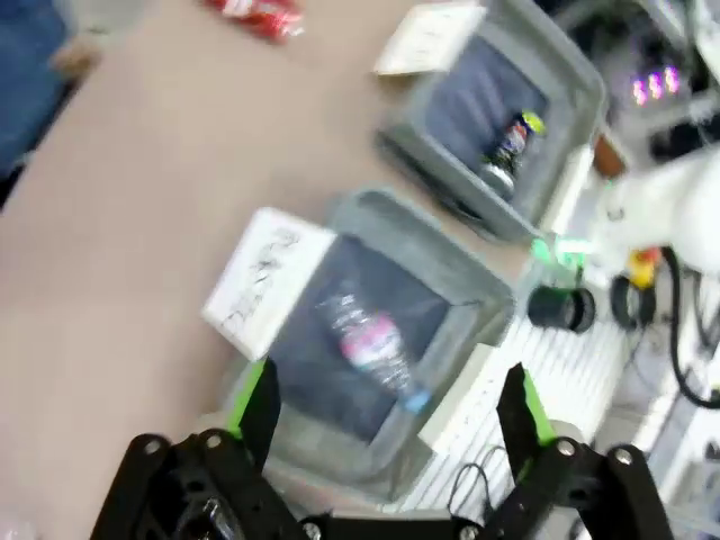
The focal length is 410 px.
Depth ordering question: the point at (311, 264) in front of the point at (519, 441) relative to the camera? Yes or no? No.
I need to know which of the point at (621, 201) and the point at (421, 93) is farther from the camera. The point at (621, 201).
Estimate the true distance between the point at (91, 358) and the point at (311, 264). Report lengths in inches. Round it. 11 in.
For the point at (91, 358) and the point at (528, 177), whose distance to the camera is larger? The point at (528, 177).
what is distance between the point at (519, 441) and the point at (621, 201)
Report lengths in inches. Round it. 23 in.
What is the distance between the camera and the point at (554, 61)? Report lengths in inches. Round it. 19 in.
Estimate how far the point at (554, 61) lies from the point at (421, 93) in the physical scene. Report lengths in inches. Round it. 11 in.
